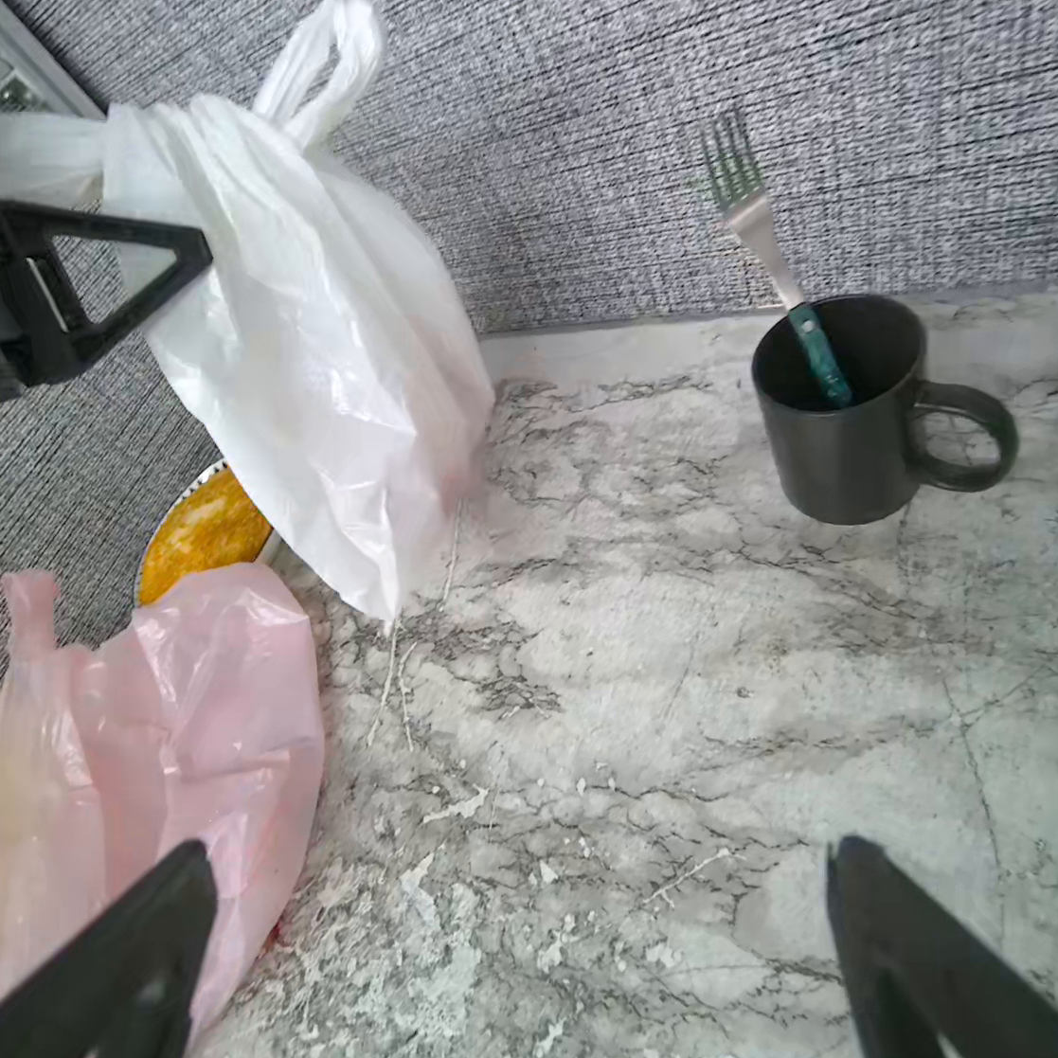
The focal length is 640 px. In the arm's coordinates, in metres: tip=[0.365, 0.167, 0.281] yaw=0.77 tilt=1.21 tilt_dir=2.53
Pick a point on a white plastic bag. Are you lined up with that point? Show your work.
White plastic bag: pixel (314, 362)
Where the gripper would land, going straight down: (798, 1022)
Error right in the picture ≈ -0.126 m
Error up in the picture ≈ 0.224 m
Picture right, in the arm's axes = (cos(yaw), sin(yaw)) = (cos(0.77), sin(0.77)) = (0.718, 0.696)
Picture up, in the arm's axes = (-sin(yaw), cos(yaw)) = (-0.696, 0.718)
Move = error right · picture right + error up · picture up = -0.126 · (0.718, 0.696) + 0.224 · (-0.696, 0.718) = (-0.246, 0.073) m
New position = tip + move = (0.365, 0.167) + (-0.246, 0.073) = (0.119, 0.240) m
Distance to move = √((-0.246)² + 0.073²) = 0.257 m
Lined up (within 0.02 m)? 0.257 ≥ 0.02, so no
